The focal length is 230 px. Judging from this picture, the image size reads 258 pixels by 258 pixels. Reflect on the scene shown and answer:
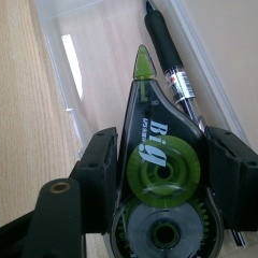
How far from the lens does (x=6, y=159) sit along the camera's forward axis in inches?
5.36

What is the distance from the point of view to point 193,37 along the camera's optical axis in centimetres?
14.0

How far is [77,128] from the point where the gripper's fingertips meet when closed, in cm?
5.1

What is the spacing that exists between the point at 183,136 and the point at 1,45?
0.439 feet

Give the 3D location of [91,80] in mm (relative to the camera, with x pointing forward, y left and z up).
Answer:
(141, 22, 29)

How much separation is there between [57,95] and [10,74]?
35 millimetres

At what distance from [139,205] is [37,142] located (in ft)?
0.25

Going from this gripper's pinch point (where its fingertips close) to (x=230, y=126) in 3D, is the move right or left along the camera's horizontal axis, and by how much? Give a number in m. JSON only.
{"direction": "right", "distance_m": 0.041}

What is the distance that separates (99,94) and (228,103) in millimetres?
74

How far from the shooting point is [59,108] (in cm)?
14.0

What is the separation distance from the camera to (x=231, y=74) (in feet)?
0.43

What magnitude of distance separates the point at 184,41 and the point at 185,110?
5.3cm

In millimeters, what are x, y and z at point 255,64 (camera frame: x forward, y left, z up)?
(132, -74, 38)

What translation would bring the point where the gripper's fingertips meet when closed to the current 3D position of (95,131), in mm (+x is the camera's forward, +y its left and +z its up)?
(22, 34, 7)

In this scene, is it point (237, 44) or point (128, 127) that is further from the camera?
point (237, 44)

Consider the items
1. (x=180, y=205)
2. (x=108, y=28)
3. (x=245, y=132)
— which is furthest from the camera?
(x=108, y=28)

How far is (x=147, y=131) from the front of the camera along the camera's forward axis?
92mm

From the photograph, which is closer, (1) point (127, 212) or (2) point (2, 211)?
(1) point (127, 212)

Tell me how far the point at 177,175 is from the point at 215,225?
0.073ft

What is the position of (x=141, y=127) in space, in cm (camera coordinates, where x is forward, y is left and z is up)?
(9.3, -0.5, 0.1)

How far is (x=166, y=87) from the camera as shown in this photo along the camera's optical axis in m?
0.14

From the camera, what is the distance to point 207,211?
0.09 m

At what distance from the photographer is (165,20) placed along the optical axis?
0.14 m

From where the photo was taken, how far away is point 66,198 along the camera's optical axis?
0.06 meters

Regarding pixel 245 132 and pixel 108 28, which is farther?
pixel 108 28

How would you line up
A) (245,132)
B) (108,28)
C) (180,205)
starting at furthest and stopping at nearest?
(108,28) → (245,132) → (180,205)

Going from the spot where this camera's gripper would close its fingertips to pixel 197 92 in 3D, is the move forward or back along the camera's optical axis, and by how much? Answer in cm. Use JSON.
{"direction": "forward", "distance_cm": 2.0}
